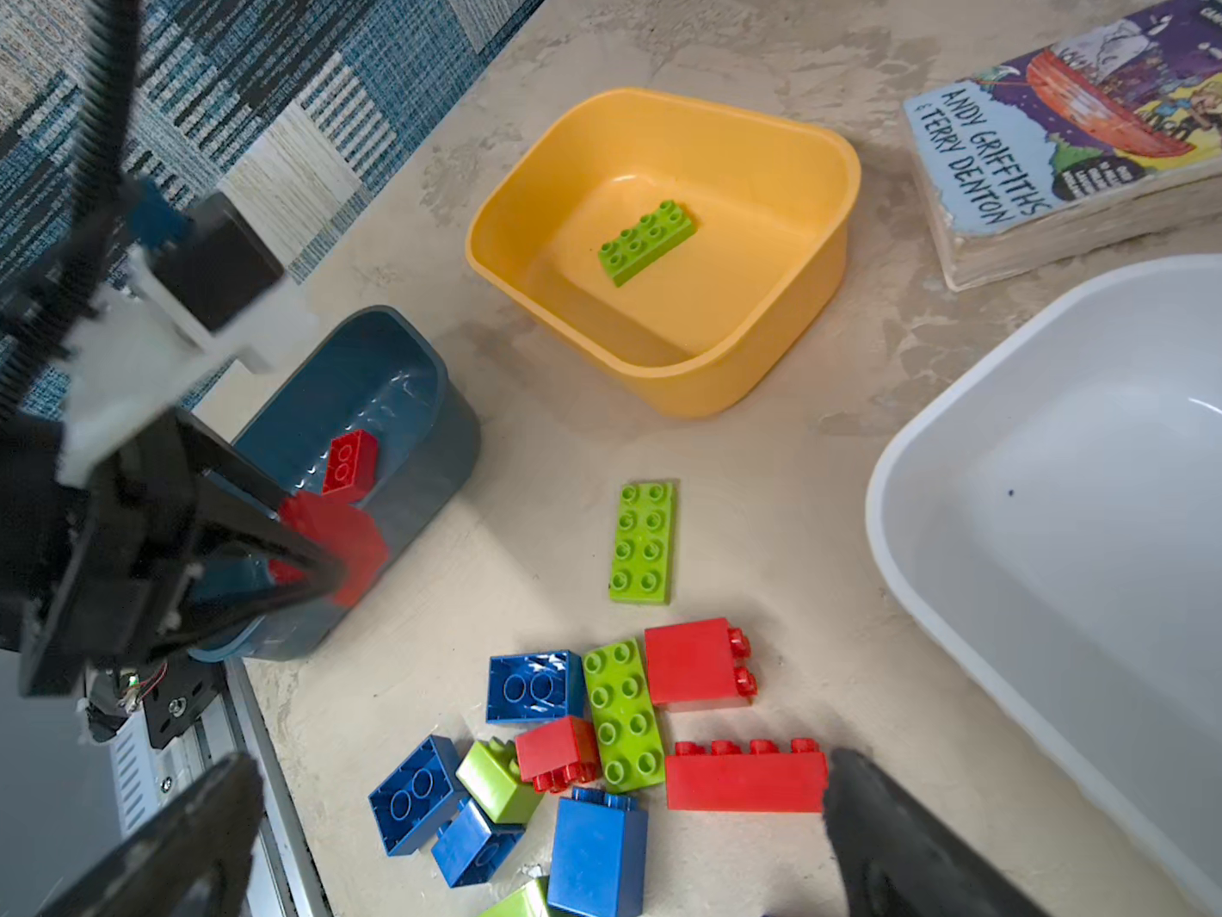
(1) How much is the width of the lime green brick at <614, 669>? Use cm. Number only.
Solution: 3.1
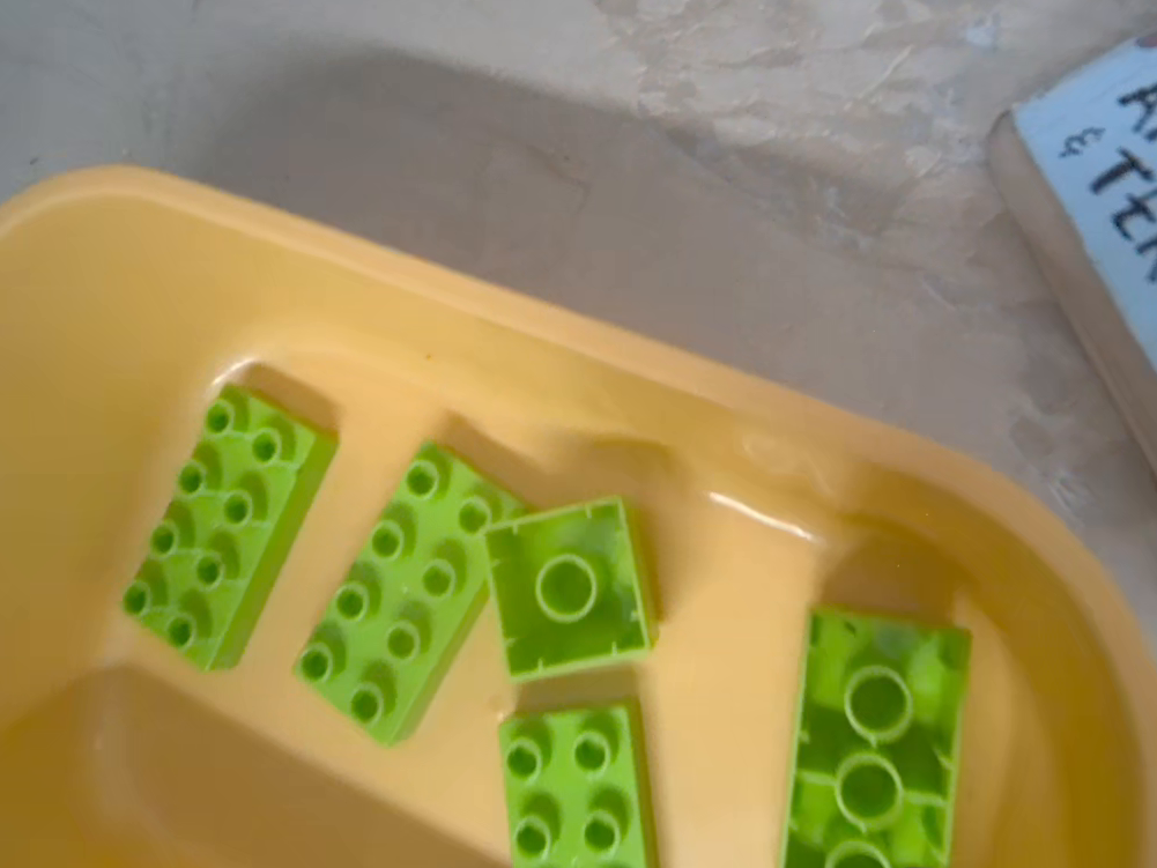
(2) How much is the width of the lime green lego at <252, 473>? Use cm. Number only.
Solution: 3.4
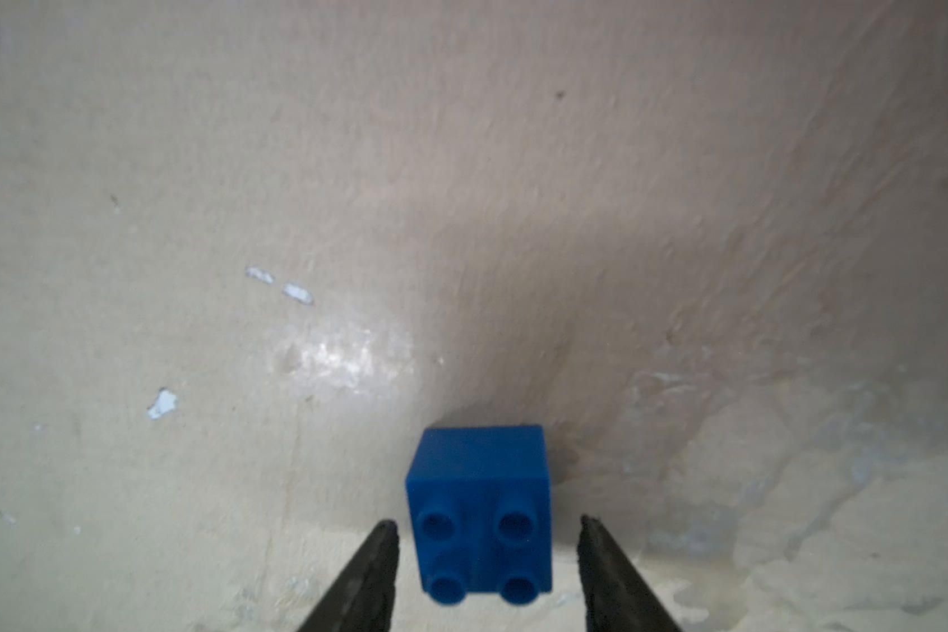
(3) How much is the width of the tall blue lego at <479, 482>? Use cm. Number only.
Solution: 3.0
